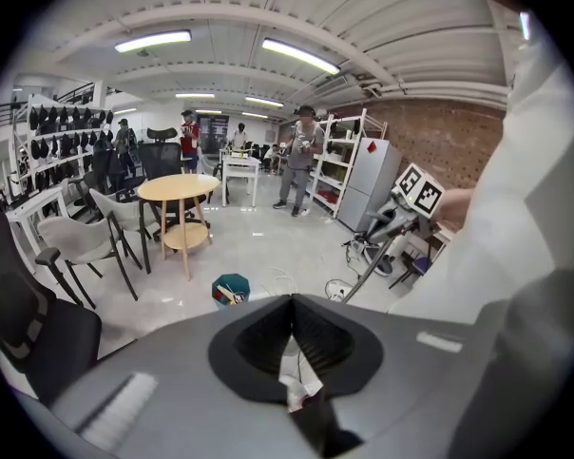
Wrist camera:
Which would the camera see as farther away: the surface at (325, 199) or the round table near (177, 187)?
The surface at (325, 199) is further away.
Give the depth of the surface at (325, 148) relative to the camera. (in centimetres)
Looks like 281.8 cm.
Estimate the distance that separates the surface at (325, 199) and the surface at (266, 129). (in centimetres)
Looks like 430.8 cm.
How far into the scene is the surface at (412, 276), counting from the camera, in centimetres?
It's about 149.0 cm away.
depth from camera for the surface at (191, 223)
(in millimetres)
About 1203 mm.
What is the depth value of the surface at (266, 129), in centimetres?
Looks like 506.3 cm.
